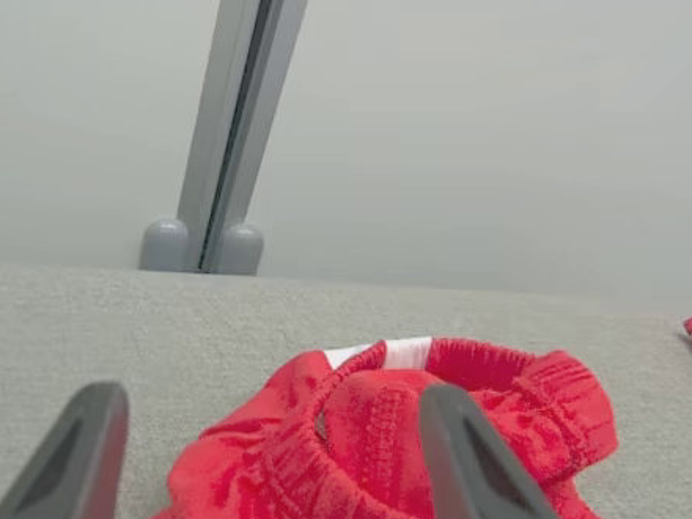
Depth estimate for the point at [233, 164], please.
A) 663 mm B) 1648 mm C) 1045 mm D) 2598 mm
A
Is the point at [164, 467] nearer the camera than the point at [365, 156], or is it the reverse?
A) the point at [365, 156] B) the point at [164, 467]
B
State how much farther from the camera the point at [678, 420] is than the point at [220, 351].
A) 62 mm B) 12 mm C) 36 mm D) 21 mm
A
